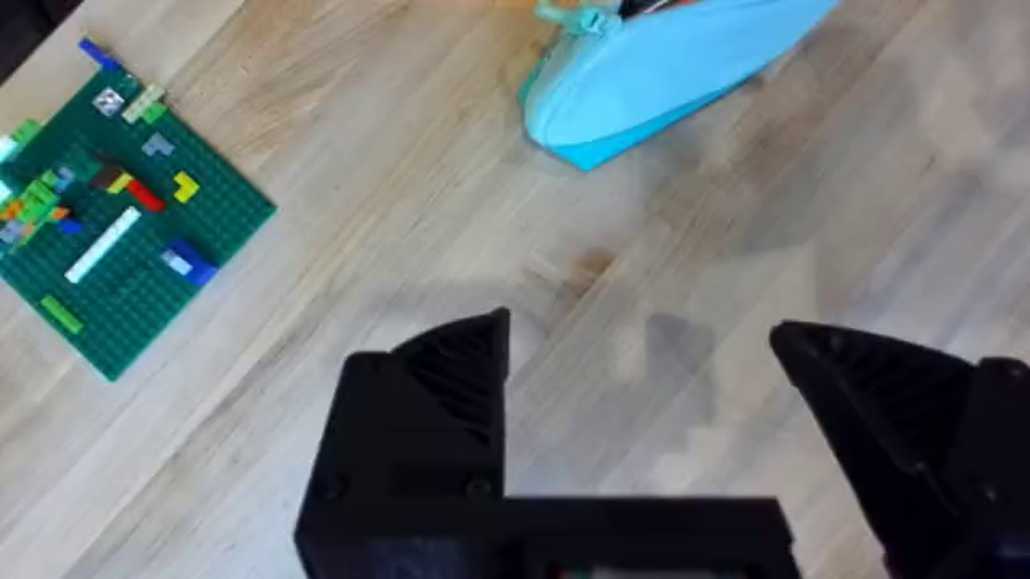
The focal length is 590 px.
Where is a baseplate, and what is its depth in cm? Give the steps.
Location: (131, 296)
Edge pixels: (29, 302), (192, 132)
Apparent size = √((192 − 29)² + (302 − 132)²) = 236 px
Physical size ≈ 15.8 cm
Depth = focal length × physical size / apparent size = 590 × 15.8 / 236 = 39.5 cm
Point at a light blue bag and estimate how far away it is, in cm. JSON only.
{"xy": [631, 71], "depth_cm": 34.3}
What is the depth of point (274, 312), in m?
0.40
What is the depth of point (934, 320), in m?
0.40
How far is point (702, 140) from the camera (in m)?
0.41
